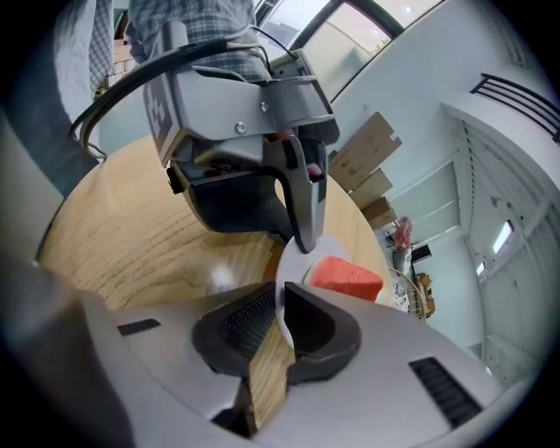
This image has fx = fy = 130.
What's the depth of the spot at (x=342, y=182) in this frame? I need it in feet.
It's 6.9 feet away.

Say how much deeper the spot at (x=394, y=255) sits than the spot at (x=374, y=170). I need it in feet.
Something like 2.9 feet.

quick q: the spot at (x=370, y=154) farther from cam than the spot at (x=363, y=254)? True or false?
True.

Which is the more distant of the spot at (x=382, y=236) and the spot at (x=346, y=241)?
The spot at (x=382, y=236) is the farther one.

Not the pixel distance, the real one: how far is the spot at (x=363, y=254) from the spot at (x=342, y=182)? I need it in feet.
approx 7.2 feet

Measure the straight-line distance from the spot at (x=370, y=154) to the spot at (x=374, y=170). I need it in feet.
About 1.8 feet, straight-line.

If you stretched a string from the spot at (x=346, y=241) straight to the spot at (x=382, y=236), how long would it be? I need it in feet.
roughly 12.8 feet

